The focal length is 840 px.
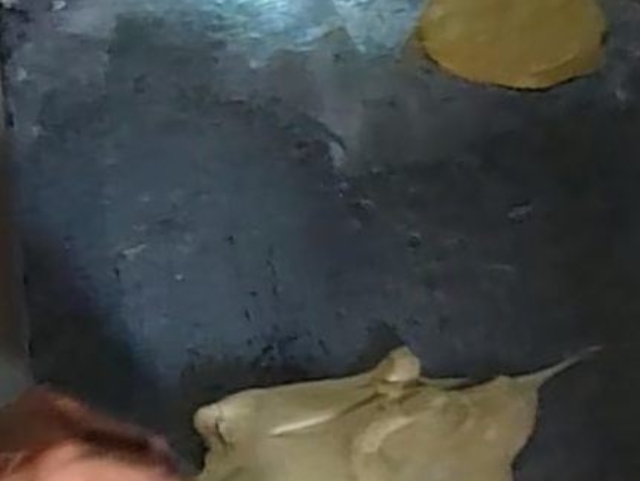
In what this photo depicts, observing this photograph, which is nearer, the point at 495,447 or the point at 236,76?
the point at 495,447

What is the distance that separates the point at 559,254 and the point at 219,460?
233 millimetres

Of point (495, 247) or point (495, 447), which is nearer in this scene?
point (495, 447)

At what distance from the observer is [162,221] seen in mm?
503

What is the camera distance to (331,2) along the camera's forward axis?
559mm

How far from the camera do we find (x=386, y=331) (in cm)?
49.0

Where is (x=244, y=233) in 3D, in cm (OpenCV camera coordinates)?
(-4.6, -0.4, 50.4)

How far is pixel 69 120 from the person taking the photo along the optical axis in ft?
1.705

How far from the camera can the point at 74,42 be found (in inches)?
21.13

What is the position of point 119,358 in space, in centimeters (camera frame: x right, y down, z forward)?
(-11.6, 6.8, 48.3)

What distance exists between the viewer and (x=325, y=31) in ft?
1.805

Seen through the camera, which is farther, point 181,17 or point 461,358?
point 181,17

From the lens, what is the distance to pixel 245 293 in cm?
49.5

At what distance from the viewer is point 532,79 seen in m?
0.541

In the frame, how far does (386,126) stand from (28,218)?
22.7 centimetres

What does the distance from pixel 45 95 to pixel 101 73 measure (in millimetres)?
38

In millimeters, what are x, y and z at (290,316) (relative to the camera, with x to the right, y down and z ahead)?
(-17, 45, 491)

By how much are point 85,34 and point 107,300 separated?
17.9 cm

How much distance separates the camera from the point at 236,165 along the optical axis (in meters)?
0.513

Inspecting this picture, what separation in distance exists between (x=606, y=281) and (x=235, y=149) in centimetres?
23.7

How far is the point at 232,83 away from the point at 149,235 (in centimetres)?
11.1
